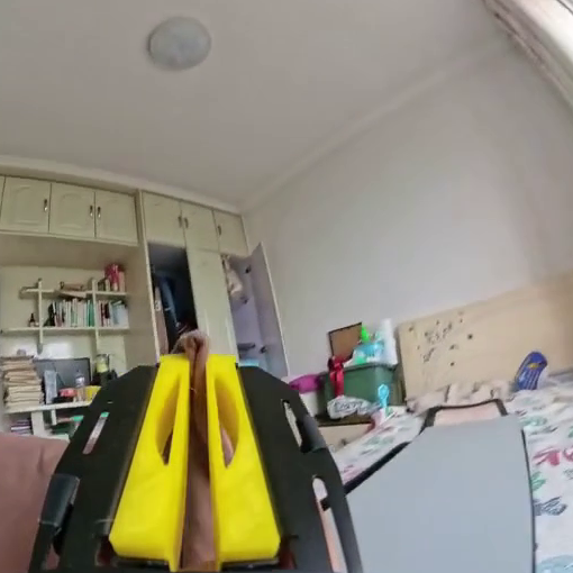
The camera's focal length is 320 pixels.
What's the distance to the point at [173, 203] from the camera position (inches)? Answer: approximately 159.0 in
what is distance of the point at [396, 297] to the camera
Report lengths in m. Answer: approximately 3.401 m
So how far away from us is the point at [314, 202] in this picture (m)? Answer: approximately 4.243 m
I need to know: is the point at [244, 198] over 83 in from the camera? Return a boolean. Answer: true
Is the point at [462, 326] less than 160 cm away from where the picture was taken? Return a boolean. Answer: false
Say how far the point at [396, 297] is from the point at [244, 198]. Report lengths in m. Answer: approximately 2.629 m
